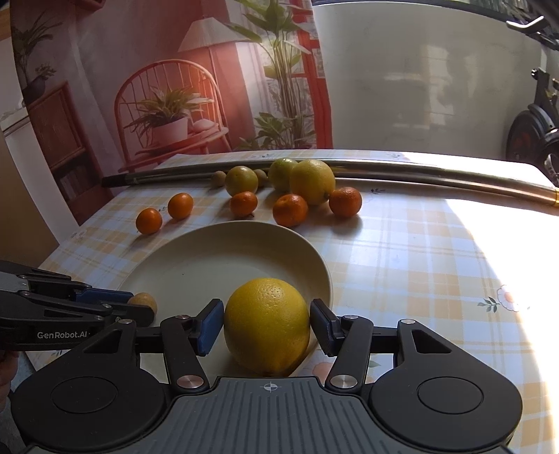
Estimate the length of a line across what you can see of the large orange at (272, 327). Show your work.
Physical span ≈ 4.3 cm
Opposite edges: (224, 327), (310, 327)
Apparent span = 310 − 224 = 86 px
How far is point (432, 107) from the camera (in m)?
1.008
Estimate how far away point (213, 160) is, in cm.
53.8
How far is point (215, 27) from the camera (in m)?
0.708
